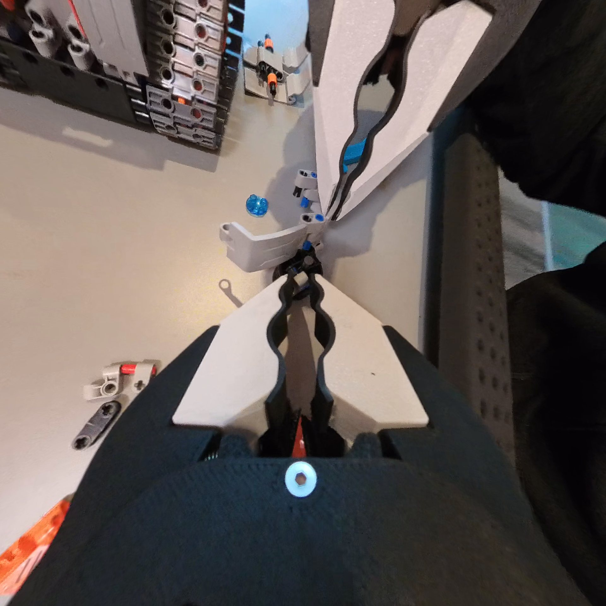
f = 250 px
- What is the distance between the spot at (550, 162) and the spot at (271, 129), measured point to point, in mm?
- 307 mm
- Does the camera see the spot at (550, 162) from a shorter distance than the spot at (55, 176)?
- no
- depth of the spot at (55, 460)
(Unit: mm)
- 120 mm
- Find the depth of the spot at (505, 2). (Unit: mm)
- 98 mm
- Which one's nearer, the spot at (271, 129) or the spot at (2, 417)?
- the spot at (2, 417)
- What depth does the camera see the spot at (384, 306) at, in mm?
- 204 mm
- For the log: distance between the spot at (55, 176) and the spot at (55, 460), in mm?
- 157 mm
